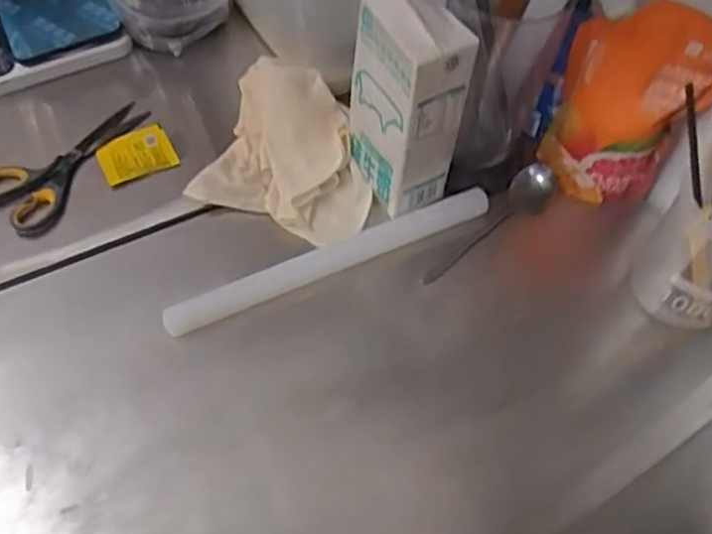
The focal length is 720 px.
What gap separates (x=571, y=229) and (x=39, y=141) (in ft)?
2.14

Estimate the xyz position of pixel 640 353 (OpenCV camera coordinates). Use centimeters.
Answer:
(27.6, 8.5, 72.0)

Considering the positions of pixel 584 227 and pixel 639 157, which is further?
pixel 584 227

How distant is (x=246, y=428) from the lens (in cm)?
59.5

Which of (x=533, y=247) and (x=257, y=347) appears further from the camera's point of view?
(x=533, y=247)

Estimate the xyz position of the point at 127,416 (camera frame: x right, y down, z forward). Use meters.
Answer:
(-0.190, 0.125, 0.591)

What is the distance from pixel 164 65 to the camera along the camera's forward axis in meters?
0.82

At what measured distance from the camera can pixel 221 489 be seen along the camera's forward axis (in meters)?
0.55

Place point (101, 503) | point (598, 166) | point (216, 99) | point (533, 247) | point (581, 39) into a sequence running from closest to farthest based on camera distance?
point (101, 503)
point (581, 39)
point (598, 166)
point (533, 247)
point (216, 99)

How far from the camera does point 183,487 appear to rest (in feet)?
1.82

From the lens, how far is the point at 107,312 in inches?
25.30

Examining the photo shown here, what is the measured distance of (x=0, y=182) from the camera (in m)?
0.70

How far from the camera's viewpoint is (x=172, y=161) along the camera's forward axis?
0.75m

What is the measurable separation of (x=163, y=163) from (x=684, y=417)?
58.6 cm

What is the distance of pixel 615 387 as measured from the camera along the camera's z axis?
2.487ft

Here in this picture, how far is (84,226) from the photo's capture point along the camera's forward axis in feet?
2.24

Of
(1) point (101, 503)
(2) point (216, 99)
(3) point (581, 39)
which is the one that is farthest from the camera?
(2) point (216, 99)

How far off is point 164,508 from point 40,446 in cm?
11.8

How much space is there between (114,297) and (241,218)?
0.469ft

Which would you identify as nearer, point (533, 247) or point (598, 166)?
point (598, 166)

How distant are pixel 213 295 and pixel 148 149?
0.673ft

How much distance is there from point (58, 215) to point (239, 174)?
0.18 metres

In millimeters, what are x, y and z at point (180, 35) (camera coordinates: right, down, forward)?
(-200, -263, 809)
